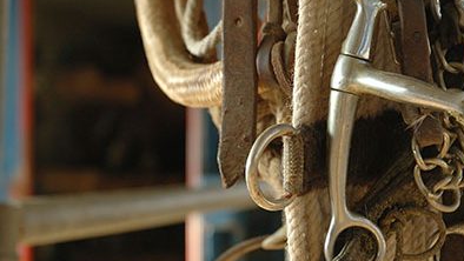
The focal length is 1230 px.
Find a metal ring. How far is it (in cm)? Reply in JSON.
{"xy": [253, 167], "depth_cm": 67.5}
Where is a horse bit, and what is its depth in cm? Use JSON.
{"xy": [423, 95], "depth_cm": 65.6}
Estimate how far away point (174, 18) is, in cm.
96.9
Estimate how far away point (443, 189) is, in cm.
68.7
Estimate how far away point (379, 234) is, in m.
0.675
